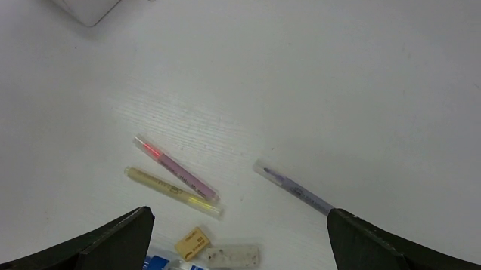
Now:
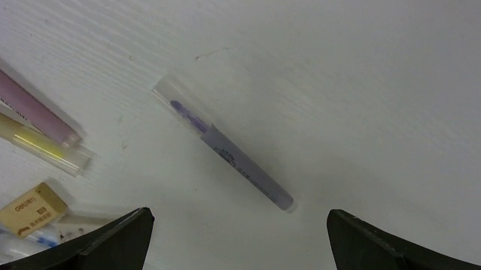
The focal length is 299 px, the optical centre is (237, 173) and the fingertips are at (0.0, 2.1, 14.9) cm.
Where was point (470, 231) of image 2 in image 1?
out of view
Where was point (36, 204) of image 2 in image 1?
[197, 235]
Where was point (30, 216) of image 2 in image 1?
[193, 244]
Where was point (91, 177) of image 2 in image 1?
[224, 220]
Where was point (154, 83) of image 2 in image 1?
[253, 162]
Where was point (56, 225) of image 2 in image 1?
[207, 249]
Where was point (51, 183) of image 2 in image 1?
[202, 227]
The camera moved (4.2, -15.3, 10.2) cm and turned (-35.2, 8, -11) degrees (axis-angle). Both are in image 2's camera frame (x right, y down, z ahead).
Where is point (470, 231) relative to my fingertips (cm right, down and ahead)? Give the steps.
In image 1: out of view, so can't triangulate
Depth ≈ 23.3 cm
Right of the camera ≈ 18.4 cm
Down from the camera ≈ 4.6 cm
From the fingertips = (right, down, depth) − fingertips = (18.4, 4.6, 23.3) − (0.0, 2.1, 14.9) = (18.4, 2.5, 8.4) cm
Is that point where the fingertips would close? no
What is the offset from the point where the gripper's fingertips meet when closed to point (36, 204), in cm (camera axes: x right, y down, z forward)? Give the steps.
In image 1: (197, 235)
Lens distortion: small
Without the rotation = (197, 235) rotated by (35.2, -8, 11) degrees = (154, 28)
Shift in y = 28 − 204 = -176 px
Pixels from centre = 28 − 173 = -145 px
Depth = (focal length × move down − pixels from centre × move ahead) / shift = (299 × (-15.3) − (-145) × 10.2) / (-176) = (-4574.7 − (-1479)) / (-176) = -3095.7 / (-176) = 17.6 cm
Right of the camera ≈ -12.0 cm
Down from the camera ≈ 1.9 cm
From the fingertips = (right, down, depth) − fingertips = (-12.0, 1.9, 17.6) − (0.0, 2.1, 14.9) = (-12.0, -0.2, 2.7) cm
Is that point where the fingertips would close? no
